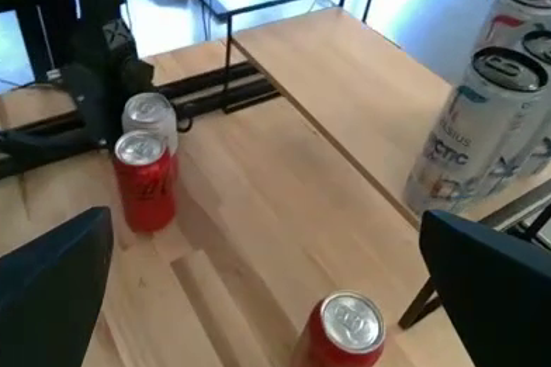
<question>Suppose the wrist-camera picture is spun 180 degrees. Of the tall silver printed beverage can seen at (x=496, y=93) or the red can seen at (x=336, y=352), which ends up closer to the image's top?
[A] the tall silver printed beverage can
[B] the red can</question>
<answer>[B]</answer>
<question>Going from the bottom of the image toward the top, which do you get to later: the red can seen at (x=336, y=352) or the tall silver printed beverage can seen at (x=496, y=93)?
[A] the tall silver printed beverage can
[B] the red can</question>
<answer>[A]</answer>
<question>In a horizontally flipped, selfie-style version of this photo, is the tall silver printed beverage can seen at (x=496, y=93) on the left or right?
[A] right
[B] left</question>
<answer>[B]</answer>
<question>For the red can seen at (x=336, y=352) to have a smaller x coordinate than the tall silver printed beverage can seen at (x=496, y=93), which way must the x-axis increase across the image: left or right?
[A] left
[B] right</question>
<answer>[B]</answer>
